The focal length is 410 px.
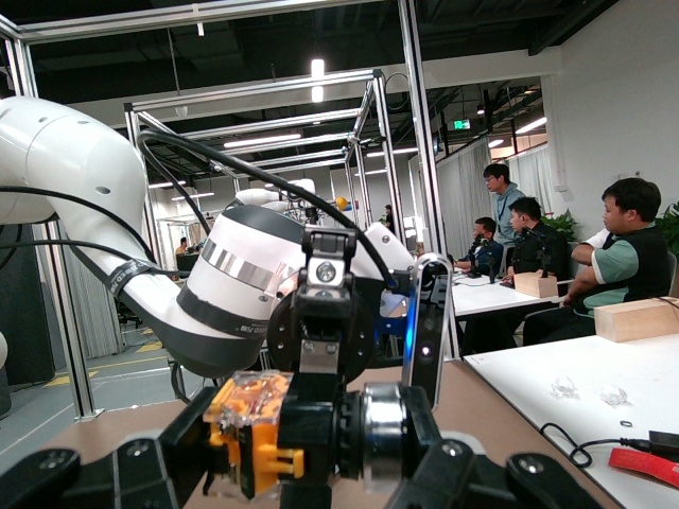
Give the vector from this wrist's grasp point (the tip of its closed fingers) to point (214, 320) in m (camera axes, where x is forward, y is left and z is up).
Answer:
(0.172, 0.094, 0.007)

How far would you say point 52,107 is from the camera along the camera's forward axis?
448 mm

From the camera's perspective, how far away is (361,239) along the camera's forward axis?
235mm

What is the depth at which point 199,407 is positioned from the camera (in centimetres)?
13.6

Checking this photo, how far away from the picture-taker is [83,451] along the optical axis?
1.01 meters

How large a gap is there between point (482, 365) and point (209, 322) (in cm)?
106.5

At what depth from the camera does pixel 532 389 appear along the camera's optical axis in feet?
3.31

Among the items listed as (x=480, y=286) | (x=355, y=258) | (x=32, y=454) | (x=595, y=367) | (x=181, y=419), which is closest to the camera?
(x=32, y=454)

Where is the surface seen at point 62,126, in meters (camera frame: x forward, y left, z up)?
(0.431, 0.297, 0.137)

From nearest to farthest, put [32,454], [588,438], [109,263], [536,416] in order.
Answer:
[32,454] < [109,263] < [588,438] < [536,416]

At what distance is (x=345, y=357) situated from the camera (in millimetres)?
172

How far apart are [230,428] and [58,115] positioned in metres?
0.46

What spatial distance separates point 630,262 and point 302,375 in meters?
2.28

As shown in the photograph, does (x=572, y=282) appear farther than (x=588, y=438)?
Yes

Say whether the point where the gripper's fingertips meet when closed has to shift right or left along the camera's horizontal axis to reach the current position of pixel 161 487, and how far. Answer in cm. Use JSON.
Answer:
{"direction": "left", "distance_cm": 3.0}

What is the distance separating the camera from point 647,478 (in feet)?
2.14

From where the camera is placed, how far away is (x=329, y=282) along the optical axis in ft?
0.55

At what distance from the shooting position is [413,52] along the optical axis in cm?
123.6

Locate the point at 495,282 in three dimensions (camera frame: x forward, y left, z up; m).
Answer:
(2.539, -0.953, -0.163)

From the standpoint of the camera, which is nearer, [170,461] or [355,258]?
[170,461]

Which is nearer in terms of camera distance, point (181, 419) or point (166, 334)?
point (181, 419)

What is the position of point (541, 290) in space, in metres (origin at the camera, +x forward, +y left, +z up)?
(1.986, -0.969, -0.164)

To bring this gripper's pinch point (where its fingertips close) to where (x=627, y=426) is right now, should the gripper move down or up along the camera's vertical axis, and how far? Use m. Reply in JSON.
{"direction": "down", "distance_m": 0.274}

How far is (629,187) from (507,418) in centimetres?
168.9

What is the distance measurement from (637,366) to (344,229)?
1190mm

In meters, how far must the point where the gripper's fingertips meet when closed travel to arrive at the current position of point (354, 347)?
0.07

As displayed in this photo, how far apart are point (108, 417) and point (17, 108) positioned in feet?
3.50
